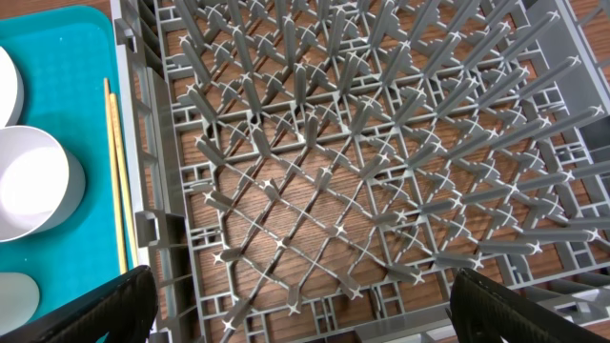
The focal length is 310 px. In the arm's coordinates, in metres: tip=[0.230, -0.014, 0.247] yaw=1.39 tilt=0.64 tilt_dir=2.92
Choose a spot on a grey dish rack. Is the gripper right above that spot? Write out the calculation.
Grey dish rack: pixel (384, 94)
Going straight down, the gripper lands at: (297, 248)
Error right in the image: about 0.104 m
Error up in the image: about 0.181 m
Image right, in the arm's axes = (cos(yaw), sin(yaw)) = (cos(1.39), sin(1.39)) = (0.180, 0.984)
Image up, in the arm's axes = (-sin(yaw), cos(yaw)) = (-0.984, 0.180)
Move = error right * image right + error up * image up = 0.104 * (0.180, 0.984) + 0.181 * (-0.984, 0.180) = (-0.159, 0.135) m
Goal = tip + move = (0.230, -0.014) + (-0.159, 0.135) = (0.071, 0.121) m
Length of the move = sqrt((-0.159)^2 + 0.135^2) = 0.209 m
Lined up (within 0.02 m)? 0.209 >= 0.02, so no
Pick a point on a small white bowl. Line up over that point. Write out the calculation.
Small white bowl: pixel (41, 170)
Going straight down, the gripper lands at: (297, 248)
Error right in the image: about -0.299 m
Error up in the image: about 0.087 m
Image right, in the arm's axes = (cos(yaw), sin(yaw)) = (cos(1.39), sin(1.39)) = (0.180, 0.984)
Image up, in the arm's axes = (-sin(yaw), cos(yaw)) = (-0.984, 0.180)
Move = error right * image right + error up * image up = -0.299 * (0.180, 0.984) + 0.087 * (-0.984, 0.180) = (-0.139, -0.279) m
Goal = tip + move = (0.230, -0.014) + (-0.139, -0.279) = (0.091, -0.293) m
Length of the move = sqrt((-0.139)^2 + (-0.279)^2) = 0.312 m
Lined up before moving (within 0.02 m)? 0.312 >= 0.02, so no
